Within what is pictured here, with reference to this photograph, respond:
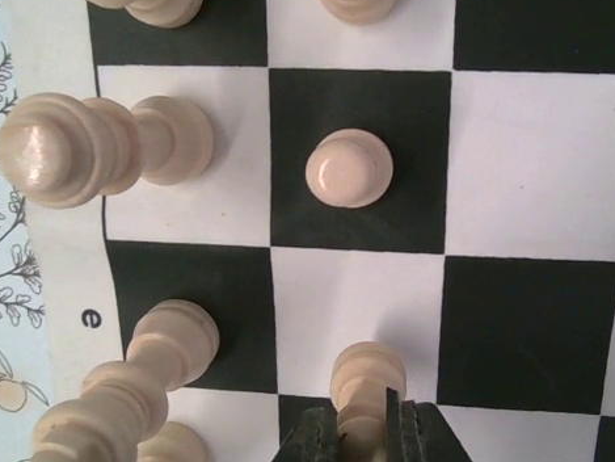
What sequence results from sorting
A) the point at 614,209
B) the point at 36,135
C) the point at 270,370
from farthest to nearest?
the point at 270,370 → the point at 614,209 → the point at 36,135

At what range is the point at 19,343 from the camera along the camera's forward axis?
144 millimetres

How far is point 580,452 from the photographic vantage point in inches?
4.86

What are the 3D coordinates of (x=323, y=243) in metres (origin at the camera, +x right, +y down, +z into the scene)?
(0.004, 0.003, 0.122)

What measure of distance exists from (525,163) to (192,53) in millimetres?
71

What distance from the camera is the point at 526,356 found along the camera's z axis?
0.120 meters

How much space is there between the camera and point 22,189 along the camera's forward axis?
0.261 feet

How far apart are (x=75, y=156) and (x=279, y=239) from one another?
5.3 cm

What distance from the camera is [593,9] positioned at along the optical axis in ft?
0.334

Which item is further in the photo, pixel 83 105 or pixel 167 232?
pixel 167 232

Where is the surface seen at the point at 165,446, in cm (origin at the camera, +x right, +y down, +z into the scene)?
(-3.3, 5.0, 13.4)

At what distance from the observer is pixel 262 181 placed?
12.1 cm

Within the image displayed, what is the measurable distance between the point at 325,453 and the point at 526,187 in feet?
0.223

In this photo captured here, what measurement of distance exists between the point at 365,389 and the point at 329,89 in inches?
2.34

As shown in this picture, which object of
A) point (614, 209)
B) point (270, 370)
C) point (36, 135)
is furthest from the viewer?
point (270, 370)

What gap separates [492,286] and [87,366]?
9.8cm

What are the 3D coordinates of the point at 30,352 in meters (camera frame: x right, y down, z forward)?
(-0.067, 0.030, 0.144)

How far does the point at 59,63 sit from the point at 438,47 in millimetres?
79

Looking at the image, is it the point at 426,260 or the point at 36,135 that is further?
the point at 426,260

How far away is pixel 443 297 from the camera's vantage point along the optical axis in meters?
0.120

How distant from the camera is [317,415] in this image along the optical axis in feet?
0.283

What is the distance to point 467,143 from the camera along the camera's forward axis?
11.2 cm
